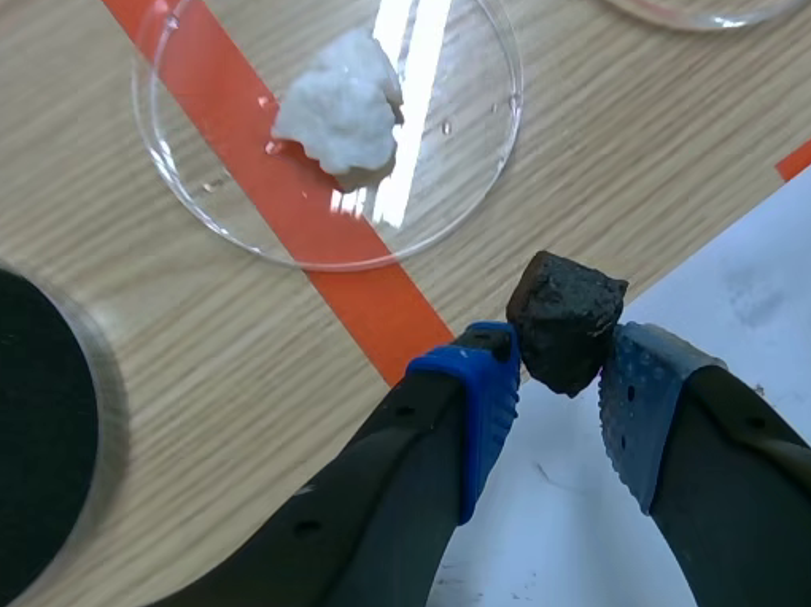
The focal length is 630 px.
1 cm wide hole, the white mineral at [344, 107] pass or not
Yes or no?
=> No
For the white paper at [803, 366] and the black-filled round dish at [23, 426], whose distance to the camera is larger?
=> That would be the white paper.
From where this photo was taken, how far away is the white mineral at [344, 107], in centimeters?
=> Close to 14.2 cm.
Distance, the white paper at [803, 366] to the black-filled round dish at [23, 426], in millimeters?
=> ~188 mm
